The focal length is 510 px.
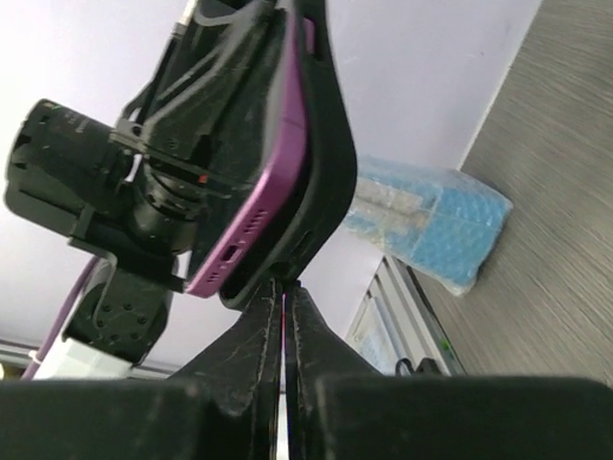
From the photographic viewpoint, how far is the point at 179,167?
221 millimetres

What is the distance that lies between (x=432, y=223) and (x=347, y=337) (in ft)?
1.21

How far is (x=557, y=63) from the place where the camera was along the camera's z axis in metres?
0.47

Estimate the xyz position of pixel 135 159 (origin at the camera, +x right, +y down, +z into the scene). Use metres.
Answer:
(-0.101, -0.042, 0.302)

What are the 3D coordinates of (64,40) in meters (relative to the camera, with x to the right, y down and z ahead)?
(-0.269, -0.210, 0.562)

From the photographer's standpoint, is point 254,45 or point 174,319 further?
point 174,319

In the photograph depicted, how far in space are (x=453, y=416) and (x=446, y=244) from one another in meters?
0.48

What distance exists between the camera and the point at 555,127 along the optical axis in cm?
45.5

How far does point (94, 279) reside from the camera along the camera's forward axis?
32.6cm

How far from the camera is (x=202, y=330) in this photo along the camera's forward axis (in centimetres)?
76.2

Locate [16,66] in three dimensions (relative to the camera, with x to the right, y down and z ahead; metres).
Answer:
(-0.328, -0.184, 0.569)

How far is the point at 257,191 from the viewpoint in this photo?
0.385ft

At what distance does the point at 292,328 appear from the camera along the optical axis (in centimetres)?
10.5

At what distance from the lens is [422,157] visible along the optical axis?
0.67 m

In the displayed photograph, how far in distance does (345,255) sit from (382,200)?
26.3 cm

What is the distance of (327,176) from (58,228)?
24.4 cm

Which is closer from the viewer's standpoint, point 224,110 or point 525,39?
point 224,110

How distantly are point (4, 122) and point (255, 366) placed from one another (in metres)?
0.64

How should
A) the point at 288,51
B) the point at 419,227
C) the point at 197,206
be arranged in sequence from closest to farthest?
the point at 288,51 < the point at 197,206 < the point at 419,227

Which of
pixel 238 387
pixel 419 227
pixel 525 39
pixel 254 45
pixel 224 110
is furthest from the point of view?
pixel 525 39

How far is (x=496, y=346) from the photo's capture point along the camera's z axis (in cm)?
46.0

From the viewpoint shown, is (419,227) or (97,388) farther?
(419,227)

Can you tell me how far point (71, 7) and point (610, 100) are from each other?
1.734ft
